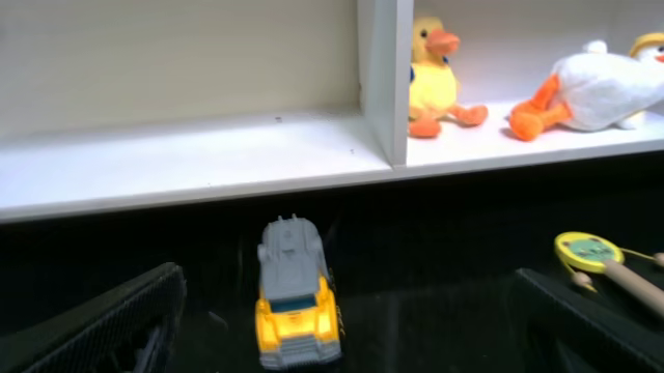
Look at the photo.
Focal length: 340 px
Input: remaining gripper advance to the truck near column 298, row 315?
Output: 9.9 cm
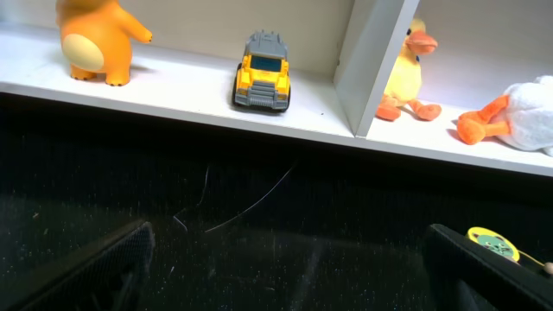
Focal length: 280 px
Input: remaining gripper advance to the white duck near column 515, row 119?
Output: 26.0 cm
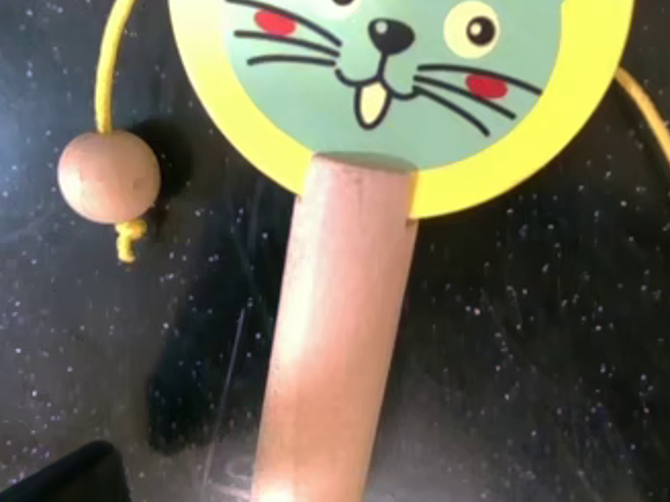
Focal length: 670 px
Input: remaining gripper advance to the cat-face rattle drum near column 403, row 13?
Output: 1.7 cm
